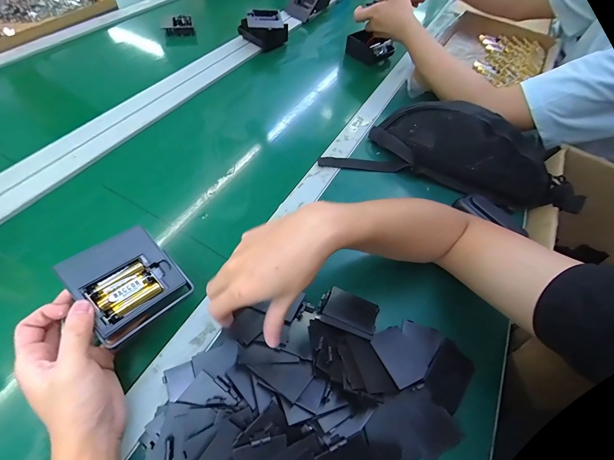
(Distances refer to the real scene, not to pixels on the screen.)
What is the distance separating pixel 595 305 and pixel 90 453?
1.334ft

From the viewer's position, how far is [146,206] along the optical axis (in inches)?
20.12

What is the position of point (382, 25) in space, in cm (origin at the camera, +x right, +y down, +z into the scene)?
(17.1, -46.3, 65.9)

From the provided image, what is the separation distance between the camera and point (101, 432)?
9.15 inches

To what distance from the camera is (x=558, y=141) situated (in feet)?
1.73

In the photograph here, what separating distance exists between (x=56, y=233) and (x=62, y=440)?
39.2cm

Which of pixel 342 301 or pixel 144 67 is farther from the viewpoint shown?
pixel 144 67

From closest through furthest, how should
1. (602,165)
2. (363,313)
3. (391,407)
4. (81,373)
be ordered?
1. (81,373)
2. (391,407)
3. (363,313)
4. (602,165)

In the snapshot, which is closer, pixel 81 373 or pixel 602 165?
pixel 81 373

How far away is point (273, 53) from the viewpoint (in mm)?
723

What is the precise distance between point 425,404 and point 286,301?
181mm

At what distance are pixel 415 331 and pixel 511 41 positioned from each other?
84.7cm

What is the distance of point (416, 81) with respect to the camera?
62.2 cm

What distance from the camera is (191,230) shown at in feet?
1.33

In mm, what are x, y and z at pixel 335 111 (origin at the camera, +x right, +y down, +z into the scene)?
(56, -231, 566)

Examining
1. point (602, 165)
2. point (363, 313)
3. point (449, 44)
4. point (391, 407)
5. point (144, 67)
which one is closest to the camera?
point (391, 407)

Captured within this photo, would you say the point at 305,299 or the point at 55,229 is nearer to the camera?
the point at 305,299

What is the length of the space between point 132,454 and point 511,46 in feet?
3.56

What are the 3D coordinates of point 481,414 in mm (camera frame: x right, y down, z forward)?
(186, 197, 310)

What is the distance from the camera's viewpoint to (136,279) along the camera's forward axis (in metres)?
0.29

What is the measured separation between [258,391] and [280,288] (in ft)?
0.36

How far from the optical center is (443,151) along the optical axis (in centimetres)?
49.5

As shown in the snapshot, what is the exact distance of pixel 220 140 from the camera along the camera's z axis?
0.52 meters
